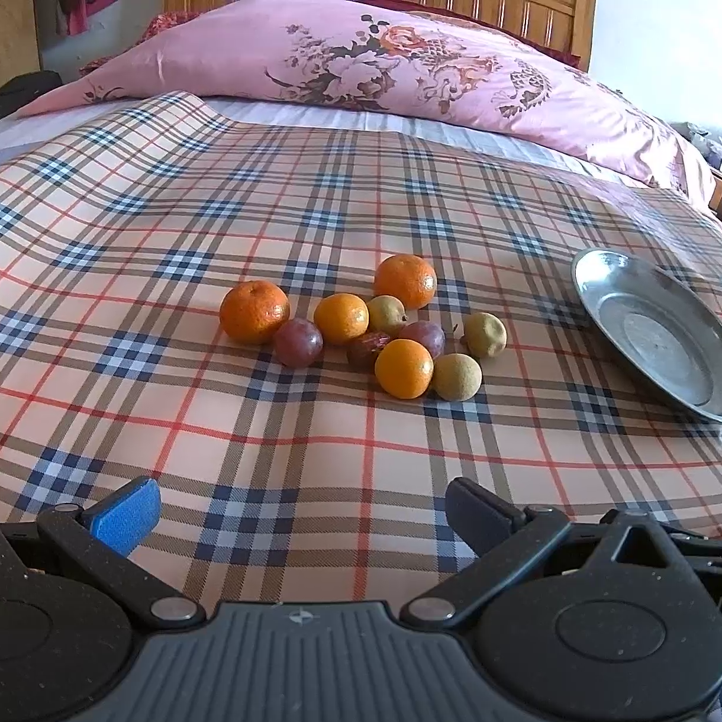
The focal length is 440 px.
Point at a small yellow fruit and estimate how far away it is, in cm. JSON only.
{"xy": [455, 380], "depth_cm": 23.3}
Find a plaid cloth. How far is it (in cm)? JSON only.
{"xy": [45, 351], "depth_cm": 25.5}
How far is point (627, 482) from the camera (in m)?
0.188
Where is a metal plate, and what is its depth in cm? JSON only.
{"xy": [656, 321], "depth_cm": 31.6}
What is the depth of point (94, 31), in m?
1.533
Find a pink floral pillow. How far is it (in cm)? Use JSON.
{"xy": [347, 54], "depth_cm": 66.6}
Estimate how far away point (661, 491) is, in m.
0.178
